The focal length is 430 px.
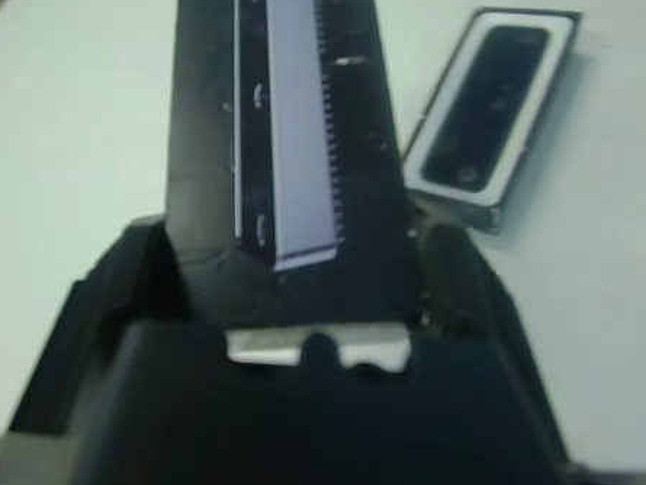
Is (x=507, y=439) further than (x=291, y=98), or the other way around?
(x=291, y=98)

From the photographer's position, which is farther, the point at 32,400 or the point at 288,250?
the point at 288,250

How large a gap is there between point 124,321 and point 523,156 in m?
0.170

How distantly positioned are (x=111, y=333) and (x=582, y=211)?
0.616ft

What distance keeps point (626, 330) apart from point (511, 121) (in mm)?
93

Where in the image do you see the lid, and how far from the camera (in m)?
[283,150], 0.103 m

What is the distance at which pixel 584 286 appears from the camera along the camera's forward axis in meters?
0.175

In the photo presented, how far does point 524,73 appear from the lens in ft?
0.657

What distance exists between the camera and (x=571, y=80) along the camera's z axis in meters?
0.215

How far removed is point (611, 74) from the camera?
0.689 feet

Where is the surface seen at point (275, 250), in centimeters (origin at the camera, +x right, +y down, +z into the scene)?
(-1.1, 0.2, 9.4)

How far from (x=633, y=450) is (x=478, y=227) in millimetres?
95

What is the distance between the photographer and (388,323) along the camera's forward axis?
0.089 m

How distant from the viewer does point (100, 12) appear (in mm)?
393

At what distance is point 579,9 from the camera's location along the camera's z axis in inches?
9.08

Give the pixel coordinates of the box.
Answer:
(491, 106)

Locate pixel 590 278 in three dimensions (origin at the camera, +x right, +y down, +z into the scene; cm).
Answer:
(10.3, 1.4, 17.6)

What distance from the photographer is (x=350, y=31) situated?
0.115 m

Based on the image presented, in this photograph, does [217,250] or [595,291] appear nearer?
[217,250]
